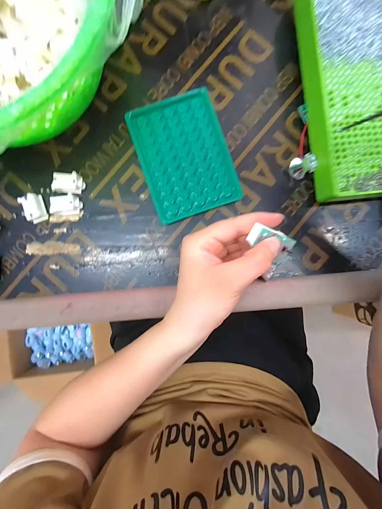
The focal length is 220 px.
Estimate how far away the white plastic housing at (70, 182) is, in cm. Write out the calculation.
Opposite edges: (51, 183), (85, 186)
Real span ≈ 3.7 cm
Span in pixels = √((85 − 51)² + (186 − 183)²) = 34 px
Depth = focal length × real span ÷ span in pixels = 220 × 3.7 ÷ 34 = 23.9 cm
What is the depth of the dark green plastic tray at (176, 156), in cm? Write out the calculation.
Opposite edges: (165, 99), (203, 212)
Real span ≈ 13.2 cm
Span in pixels = √((203 − 165)² + (212 − 99)²) = 119 px
Depth = focal length × real span ÷ span in pixels = 220 × 13.2 ÷ 119 = 24.4 cm
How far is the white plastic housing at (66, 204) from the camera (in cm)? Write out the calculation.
Opposite edges: (49, 208), (82, 203)
Real span ≈ 3.7 cm
Span in pixels = √((82 − 49)² + (208 − 203)²) = 33 px
Depth = focal length × real span ÷ span in pixels = 220 × 3.7 ÷ 33 = 24.7 cm
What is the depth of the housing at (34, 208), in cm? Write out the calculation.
Opposite edges: (27, 193), (39, 222)
Real span ≈ 3.4 cm
Span in pixels = √((39 − 27)² + (222 − 193)²) = 31 px
Depth = focal length × real span ÷ span in pixels = 220 × 3.4 ÷ 31 = 24.1 cm
